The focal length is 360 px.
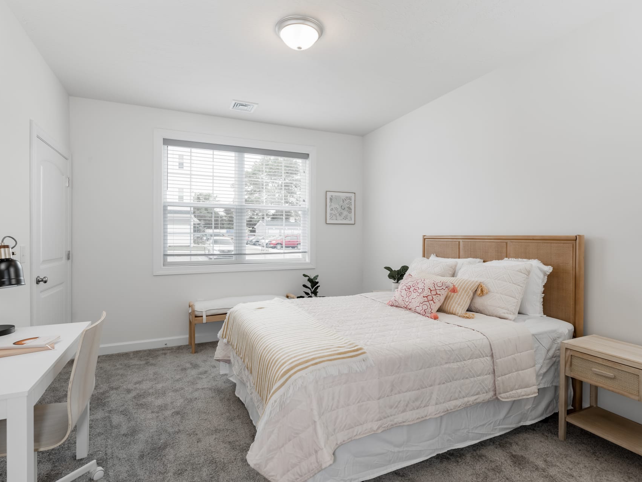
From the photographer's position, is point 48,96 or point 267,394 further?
point 48,96

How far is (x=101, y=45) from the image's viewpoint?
2675 mm

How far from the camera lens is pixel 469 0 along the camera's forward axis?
2.13m

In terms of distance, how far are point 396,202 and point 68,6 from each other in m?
3.40

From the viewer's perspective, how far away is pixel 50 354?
1541 millimetres

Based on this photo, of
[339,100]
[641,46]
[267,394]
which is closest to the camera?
[267,394]

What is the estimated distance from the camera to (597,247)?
2.35 m

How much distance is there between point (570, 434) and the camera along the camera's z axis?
7.24 feet

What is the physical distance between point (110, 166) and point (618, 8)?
4429 millimetres

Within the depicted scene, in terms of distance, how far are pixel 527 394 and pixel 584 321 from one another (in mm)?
777

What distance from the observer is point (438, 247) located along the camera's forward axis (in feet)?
11.8

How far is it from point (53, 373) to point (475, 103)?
353 centimetres

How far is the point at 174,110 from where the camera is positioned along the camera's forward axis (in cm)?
402

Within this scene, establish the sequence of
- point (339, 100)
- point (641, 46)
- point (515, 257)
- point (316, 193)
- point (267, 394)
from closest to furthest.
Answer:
point (267, 394) → point (641, 46) → point (515, 257) → point (339, 100) → point (316, 193)

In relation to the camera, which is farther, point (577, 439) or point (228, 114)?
point (228, 114)

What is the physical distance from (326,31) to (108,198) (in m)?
2.83

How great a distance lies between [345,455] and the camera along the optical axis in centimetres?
168

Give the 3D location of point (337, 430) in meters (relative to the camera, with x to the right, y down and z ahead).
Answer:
(0.08, 0.86, 1.62)

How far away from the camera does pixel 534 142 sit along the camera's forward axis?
272cm

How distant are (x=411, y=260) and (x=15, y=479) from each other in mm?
3553

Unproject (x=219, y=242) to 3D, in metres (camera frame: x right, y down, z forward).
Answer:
(-1.23, 0.02, 4.34)

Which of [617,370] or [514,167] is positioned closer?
[617,370]

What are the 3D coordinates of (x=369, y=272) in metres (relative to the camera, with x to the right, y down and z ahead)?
(0.67, 0.43, 4.87)
